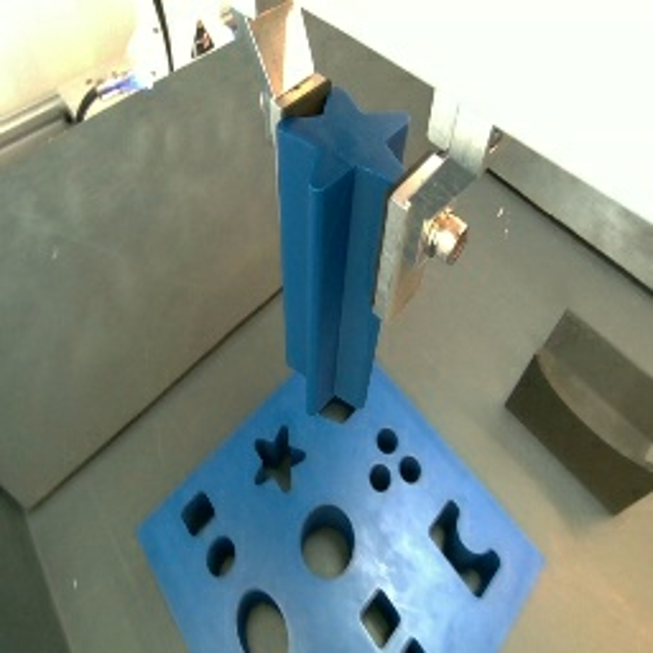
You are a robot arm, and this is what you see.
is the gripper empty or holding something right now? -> it's closed around something, so it's not empty.
Identify the one closer to the camera: the point at (371, 172) or the point at (59, 417). -> the point at (371, 172)
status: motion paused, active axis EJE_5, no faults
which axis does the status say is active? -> the active axis is EJE_5.
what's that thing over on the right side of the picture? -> it's a dark grey block with a curved face.
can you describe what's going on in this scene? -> a metal gripper is holding a long blue star-shaped piece above a blue board with cutouts of different shapes. the board sits on a grey surface with grey walls around it, and there's a dark block with a curved face off to the right.
